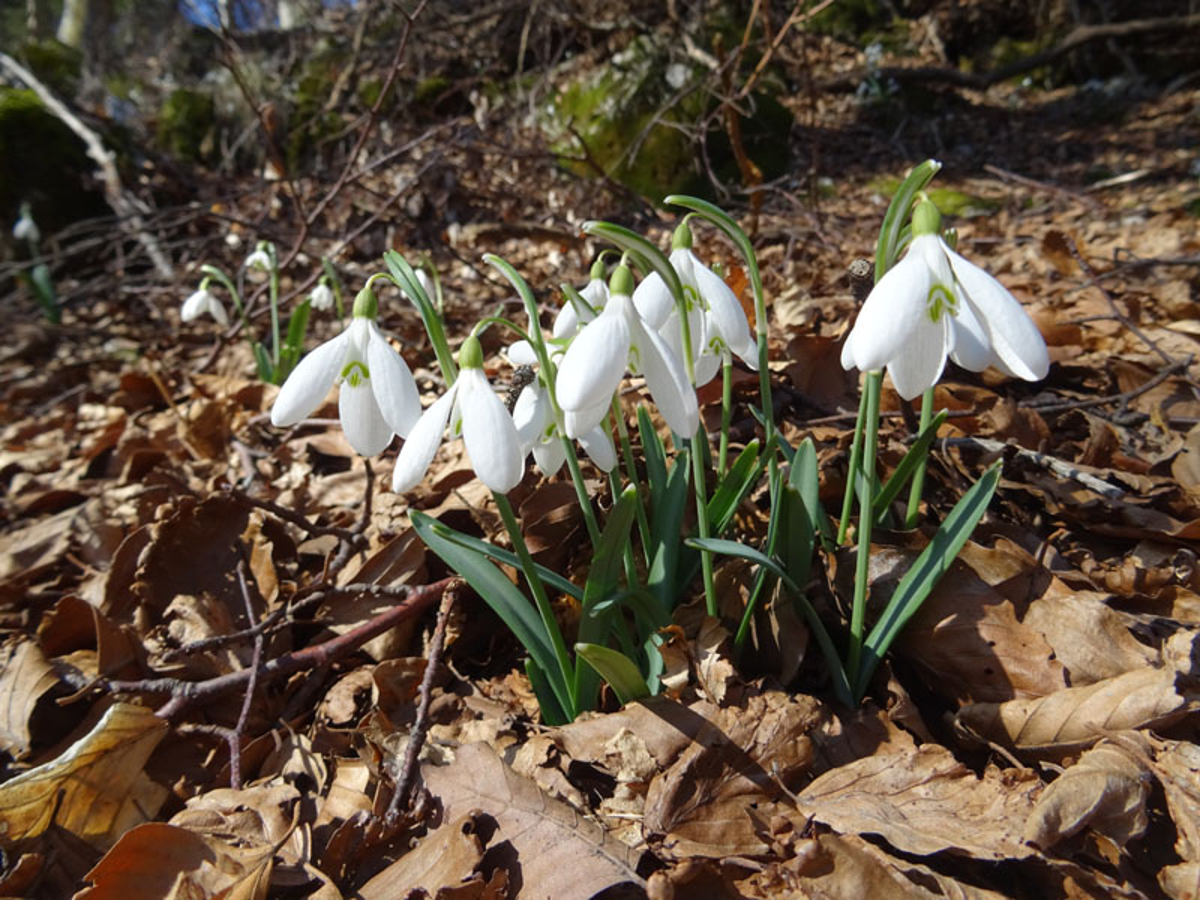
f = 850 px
**please estimate depth for the green leaf located at (926, 575)**
Approx. 16.0 centimetres.

**Which is closer to the camera if you compare the green flower stem located at (864, 518) and the surface at (21, 678)?**
The green flower stem located at (864, 518).

**What's the range from the camera to the surface at (690, 336)?**
Approx. 15.7 centimetres.

**From the camera's point of view, is the white petal located at (1002, 321) more than 5 centimetres away? Reply YES or NO.**
YES.

**How far away from the viewer does the snowdrop flower located at (941, 318) sit?**
Approx. 13.7 centimetres.

